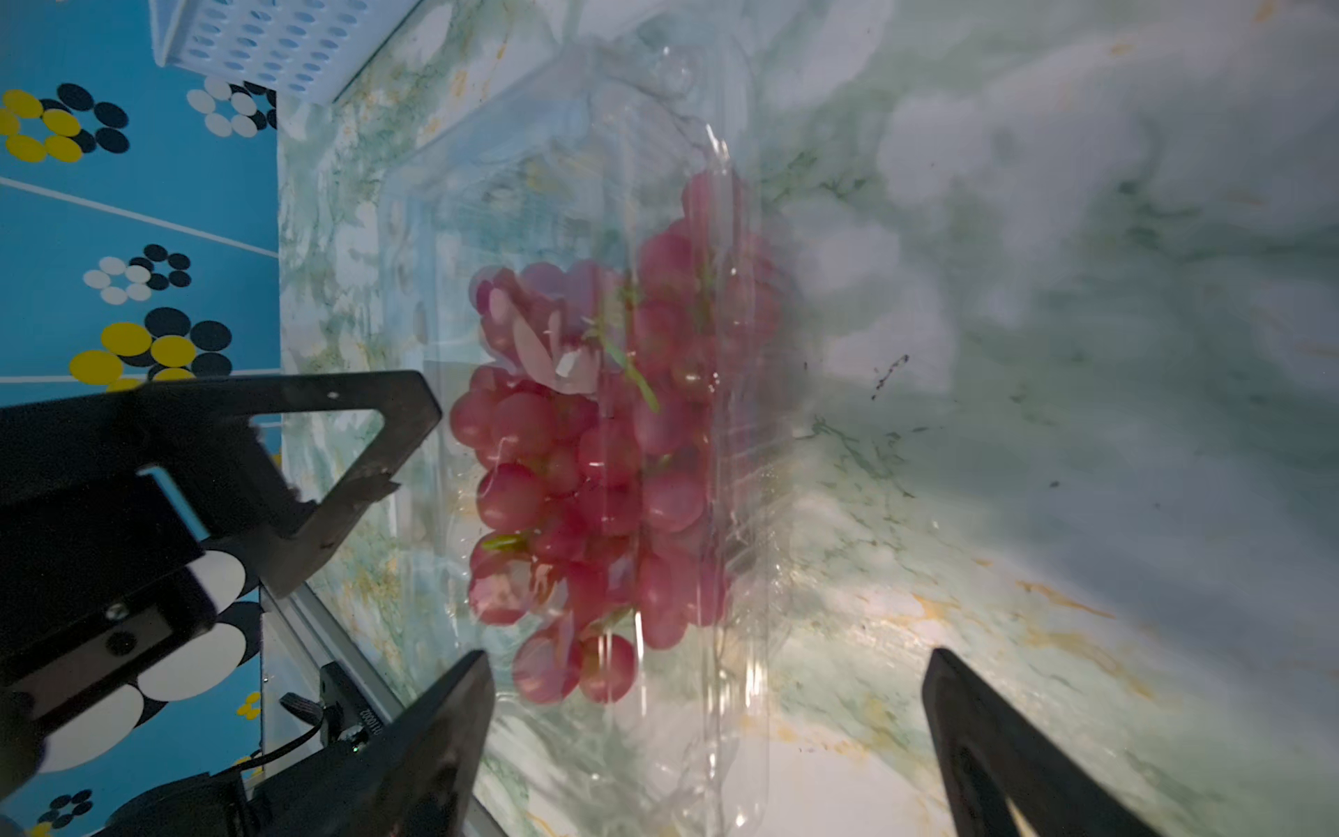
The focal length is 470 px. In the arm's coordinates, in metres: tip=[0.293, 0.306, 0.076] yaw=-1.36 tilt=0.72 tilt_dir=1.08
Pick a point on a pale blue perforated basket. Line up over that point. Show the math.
Pale blue perforated basket: pixel (274, 42)
Spot straight below the gripper: (811, 575)
Gap right in the picture ~ -0.314 m
Gap up in the picture ~ 0.246 m
Picture right, in the arm's axes = (cos(yaw), sin(yaw)) = (cos(-1.36), sin(-1.36)) = (0.209, -0.978)
Picture up, in the arm's axes = (-sin(yaw), cos(yaw)) = (0.978, 0.209)
Move = gap right * picture right + gap up * picture up = -0.314 * (0.209, -0.978) + 0.246 * (0.978, 0.209) = (0.175, 0.359) m
Target = tip + move = (0.293, 0.306) + (0.175, 0.359) = (0.468, 0.665) m
Distance to move = sqrt(0.175**2 + 0.359**2) = 0.399 m
Lined up before the move (within 0.02 m)? 0.399 >= 0.02, so no
